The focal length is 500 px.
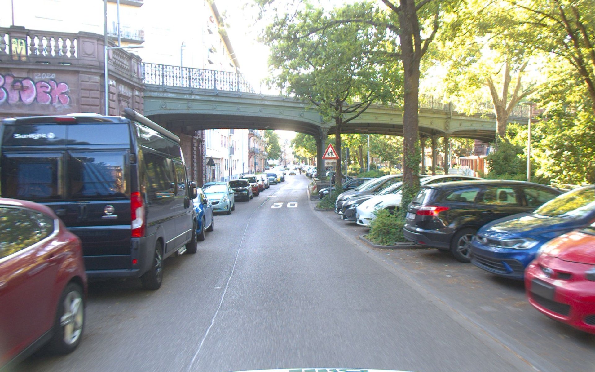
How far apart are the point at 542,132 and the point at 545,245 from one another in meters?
24.6

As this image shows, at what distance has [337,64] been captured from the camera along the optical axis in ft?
45.7

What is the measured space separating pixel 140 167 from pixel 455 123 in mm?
40348

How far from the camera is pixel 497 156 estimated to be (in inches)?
1289

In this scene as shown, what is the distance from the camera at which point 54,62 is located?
20866mm

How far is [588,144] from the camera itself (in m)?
21.5

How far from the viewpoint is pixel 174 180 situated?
9107 mm

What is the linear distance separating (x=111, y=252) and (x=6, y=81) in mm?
17352

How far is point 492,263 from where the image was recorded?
24.6 ft

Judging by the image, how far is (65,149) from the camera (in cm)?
669

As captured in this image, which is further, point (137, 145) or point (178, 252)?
point (178, 252)

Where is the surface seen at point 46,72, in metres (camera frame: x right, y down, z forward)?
(-10.71, -4.43, 20.97)

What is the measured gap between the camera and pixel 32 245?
4.22m

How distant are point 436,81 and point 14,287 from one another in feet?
95.2

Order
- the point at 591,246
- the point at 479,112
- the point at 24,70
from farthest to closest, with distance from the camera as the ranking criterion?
the point at 479,112 → the point at 24,70 → the point at 591,246

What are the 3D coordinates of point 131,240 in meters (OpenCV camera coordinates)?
(-2.30, 0.73, 6.73)

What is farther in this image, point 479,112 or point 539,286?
point 479,112

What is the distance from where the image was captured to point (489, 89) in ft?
116

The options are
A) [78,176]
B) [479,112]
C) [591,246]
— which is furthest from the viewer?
[479,112]

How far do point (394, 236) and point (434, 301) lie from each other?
523 cm

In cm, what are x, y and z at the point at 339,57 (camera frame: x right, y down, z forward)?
(86, -279, 1168)

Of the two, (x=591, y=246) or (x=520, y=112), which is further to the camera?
(x=520, y=112)

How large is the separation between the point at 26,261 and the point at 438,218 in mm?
7356
